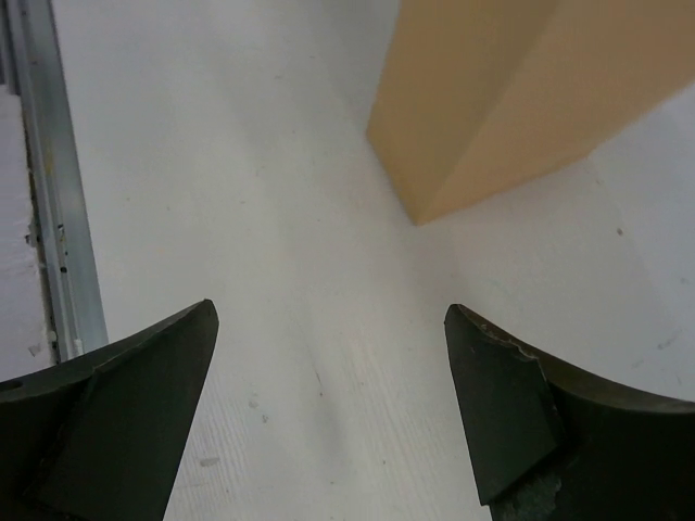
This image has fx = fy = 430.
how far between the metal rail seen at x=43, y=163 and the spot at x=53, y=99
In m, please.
0.069 m
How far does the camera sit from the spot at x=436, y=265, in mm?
389 mm
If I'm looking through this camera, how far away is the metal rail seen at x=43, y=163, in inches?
15.3 in
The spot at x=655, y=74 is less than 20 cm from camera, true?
no
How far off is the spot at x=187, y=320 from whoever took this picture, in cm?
12.4 cm
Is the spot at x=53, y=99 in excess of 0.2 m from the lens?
yes
